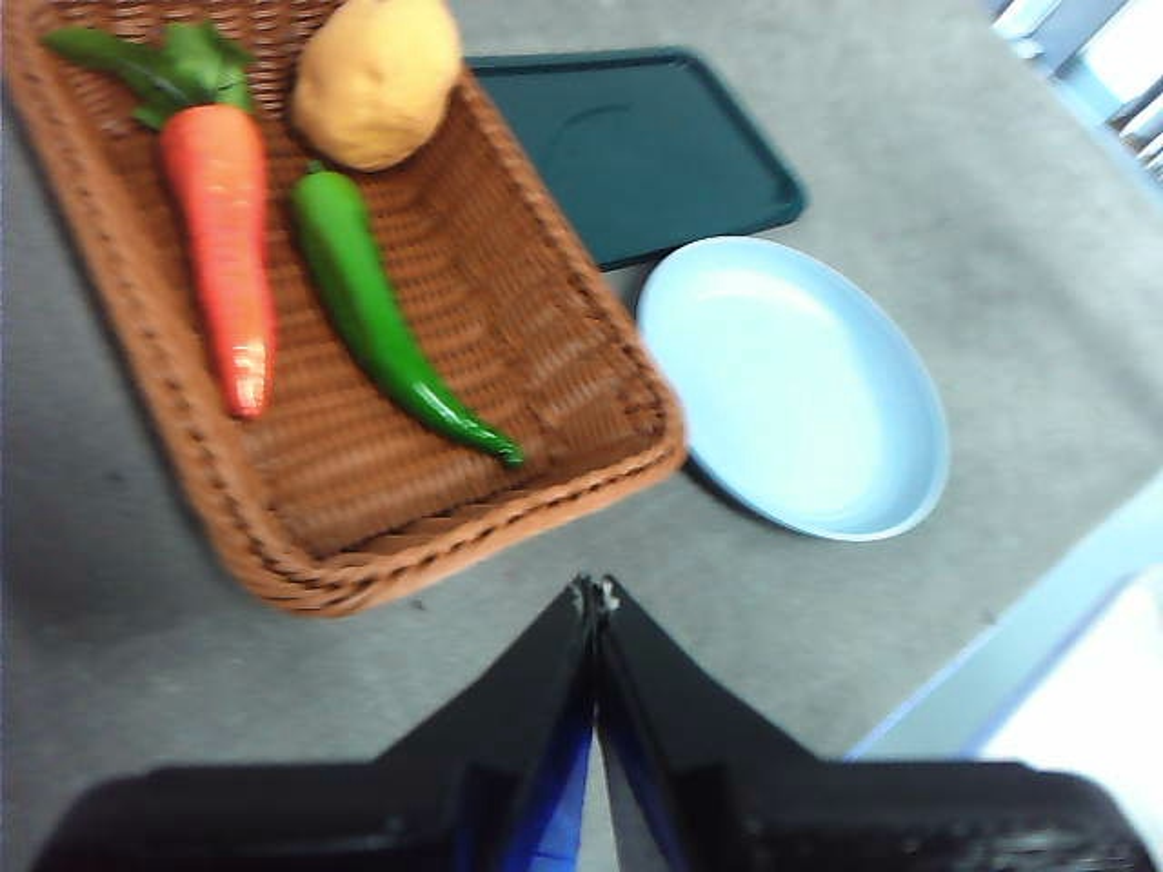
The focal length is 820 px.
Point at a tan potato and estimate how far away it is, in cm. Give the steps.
Location: (377, 77)
Edge pixels: (295, 86), (457, 86)
Apparent size = 457 − 295 = 162 px
Physical size ≈ 7.3 cm
Depth = focal length × physical size ÷ apparent size = 820 × 7.3 ÷ 162 = 37.0 cm
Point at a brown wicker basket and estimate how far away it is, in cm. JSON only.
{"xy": [366, 475], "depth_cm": 34.1}
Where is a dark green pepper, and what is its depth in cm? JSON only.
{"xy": [373, 309], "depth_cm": 34.8}
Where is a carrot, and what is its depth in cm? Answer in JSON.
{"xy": [217, 237], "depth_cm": 33.1}
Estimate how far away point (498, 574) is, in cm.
35.6
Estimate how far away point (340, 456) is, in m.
0.341
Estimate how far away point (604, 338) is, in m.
0.372
